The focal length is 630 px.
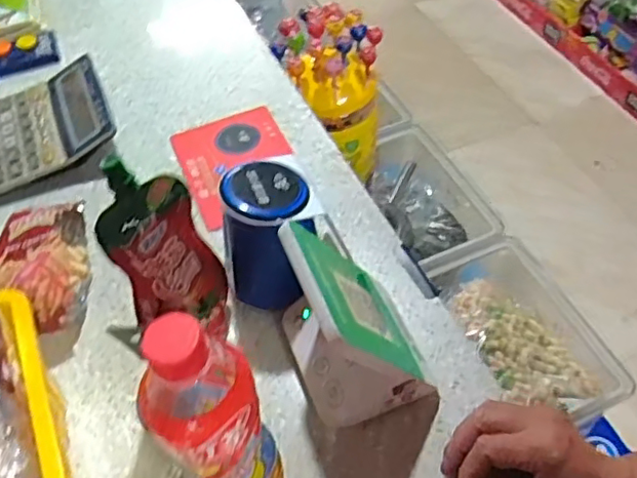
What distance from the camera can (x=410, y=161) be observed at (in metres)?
1.185

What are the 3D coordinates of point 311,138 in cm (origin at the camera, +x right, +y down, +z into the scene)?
(-0.8, -11.5, 72.6)

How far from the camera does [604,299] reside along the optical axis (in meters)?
1.664

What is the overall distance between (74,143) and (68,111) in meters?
0.050

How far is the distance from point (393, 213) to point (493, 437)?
2.279 ft

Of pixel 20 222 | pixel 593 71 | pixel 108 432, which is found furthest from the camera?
pixel 593 71

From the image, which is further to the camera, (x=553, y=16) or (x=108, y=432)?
(x=553, y=16)

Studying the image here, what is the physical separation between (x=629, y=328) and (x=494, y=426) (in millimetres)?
1378

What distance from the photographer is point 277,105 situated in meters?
0.754

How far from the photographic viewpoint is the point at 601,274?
5.530 ft

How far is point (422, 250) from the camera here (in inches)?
43.23

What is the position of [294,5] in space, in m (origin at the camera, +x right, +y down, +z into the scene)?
(-0.063, -0.628, 1.699)

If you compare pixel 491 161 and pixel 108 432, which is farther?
pixel 491 161

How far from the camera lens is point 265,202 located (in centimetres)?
49.7

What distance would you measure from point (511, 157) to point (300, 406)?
1.758 metres

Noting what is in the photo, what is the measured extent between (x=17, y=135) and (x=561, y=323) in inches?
31.11

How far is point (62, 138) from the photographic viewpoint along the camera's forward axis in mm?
713

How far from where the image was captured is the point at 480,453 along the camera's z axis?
0.436m

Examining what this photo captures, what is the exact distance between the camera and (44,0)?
0.922 meters

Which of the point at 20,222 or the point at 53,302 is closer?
the point at 53,302

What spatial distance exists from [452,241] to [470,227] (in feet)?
0.136

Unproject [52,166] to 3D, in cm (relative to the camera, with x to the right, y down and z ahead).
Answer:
(-29.0, -7.9, 69.5)

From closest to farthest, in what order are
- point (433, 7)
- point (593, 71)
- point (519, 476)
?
point (519, 476) < point (593, 71) < point (433, 7)
